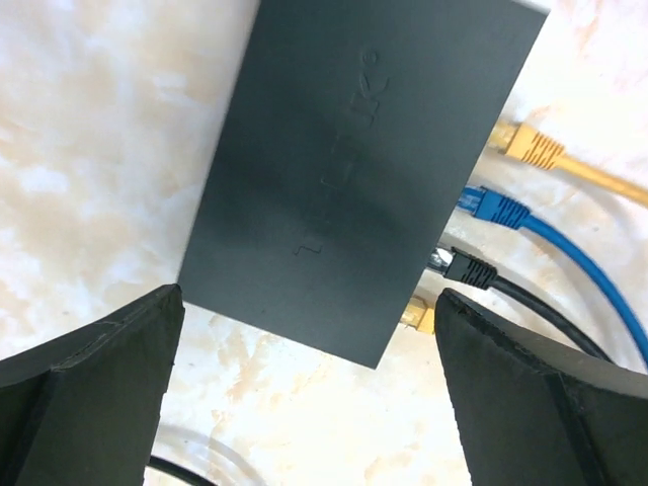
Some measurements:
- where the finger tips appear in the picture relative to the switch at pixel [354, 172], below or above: Below
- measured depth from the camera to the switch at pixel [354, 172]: 175mm
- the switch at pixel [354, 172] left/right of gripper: Right
